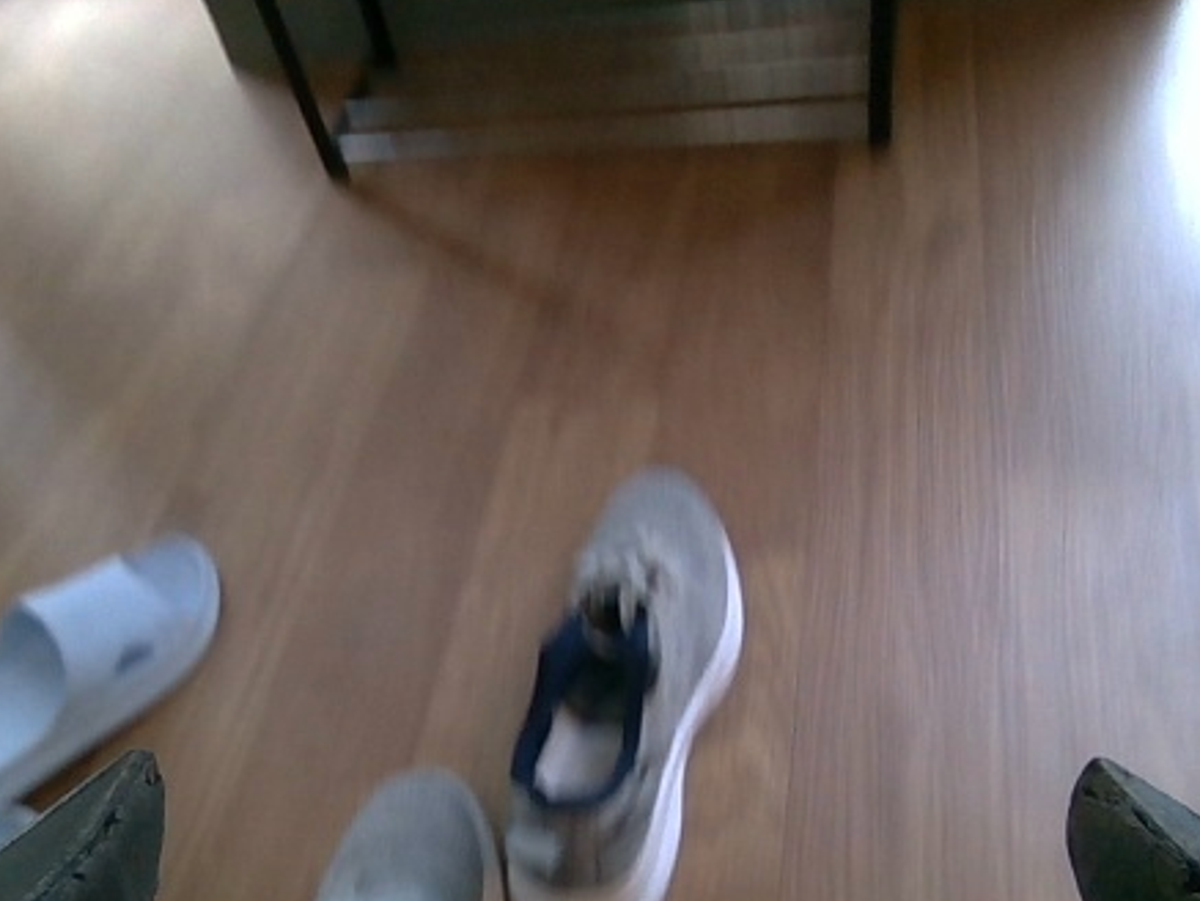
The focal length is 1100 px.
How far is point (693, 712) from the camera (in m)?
0.56
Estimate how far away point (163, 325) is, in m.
0.93
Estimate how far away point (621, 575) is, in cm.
57.4
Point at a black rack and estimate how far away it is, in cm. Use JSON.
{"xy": [726, 75], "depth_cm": 98.6}
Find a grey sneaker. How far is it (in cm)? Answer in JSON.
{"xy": [646, 646], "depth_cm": 54.2}
